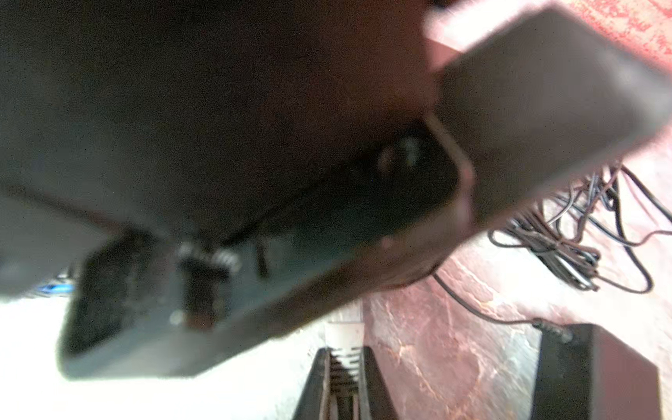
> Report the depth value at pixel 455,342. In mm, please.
119mm
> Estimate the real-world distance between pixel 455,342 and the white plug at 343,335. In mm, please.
61mm
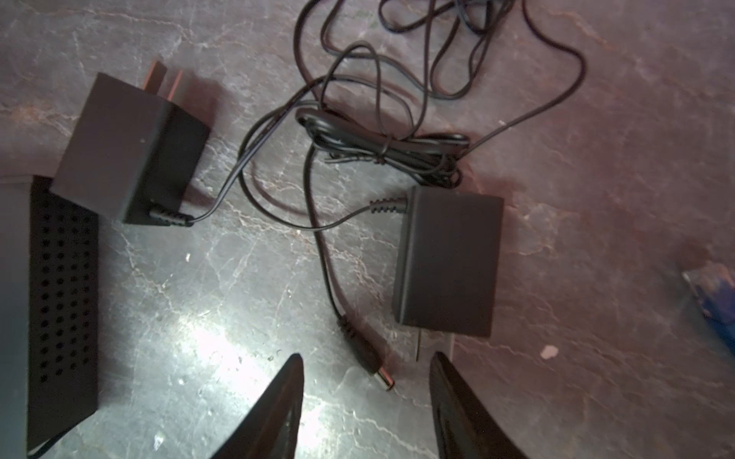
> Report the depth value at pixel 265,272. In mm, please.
122mm
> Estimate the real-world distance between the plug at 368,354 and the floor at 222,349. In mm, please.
68mm
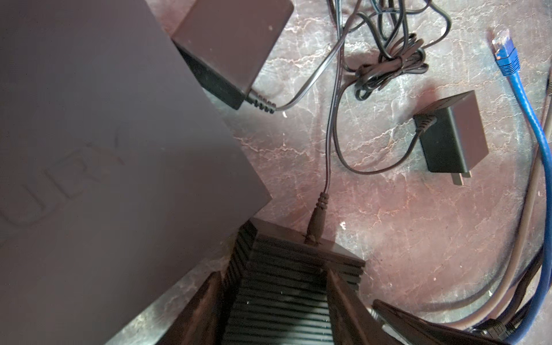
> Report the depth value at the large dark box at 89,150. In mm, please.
66mm
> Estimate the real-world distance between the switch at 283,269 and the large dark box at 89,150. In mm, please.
87mm
